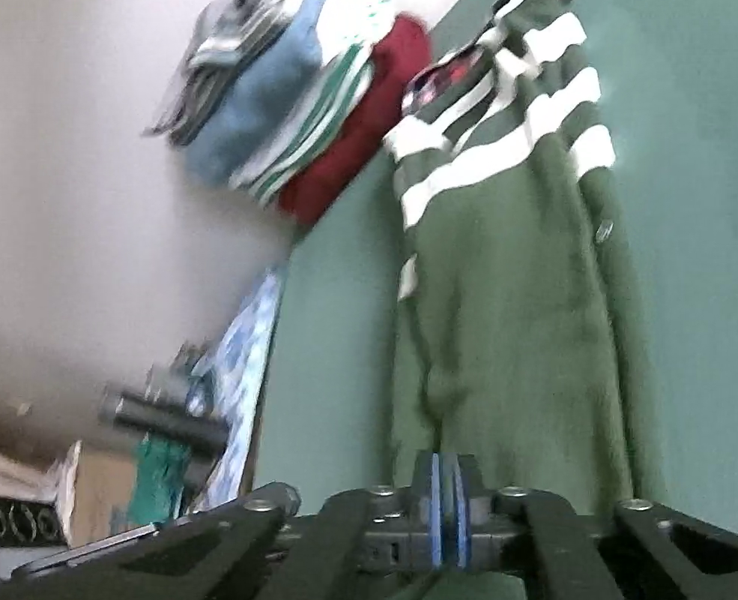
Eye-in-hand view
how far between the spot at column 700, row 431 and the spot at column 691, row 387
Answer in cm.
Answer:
Looks like 1.8 centimetres.
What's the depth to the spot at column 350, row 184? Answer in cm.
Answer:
Maybe 54.9 centimetres.
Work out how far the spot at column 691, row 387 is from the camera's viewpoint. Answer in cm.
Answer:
It's about 17.9 centimetres away.
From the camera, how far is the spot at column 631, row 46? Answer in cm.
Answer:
About 29.0 centimetres from the camera.
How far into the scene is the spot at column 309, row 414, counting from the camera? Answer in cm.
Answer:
About 41.5 centimetres.
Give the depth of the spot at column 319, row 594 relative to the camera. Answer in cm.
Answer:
Around 6.2 centimetres.
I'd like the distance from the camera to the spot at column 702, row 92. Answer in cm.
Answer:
Depth: 23.1 centimetres.
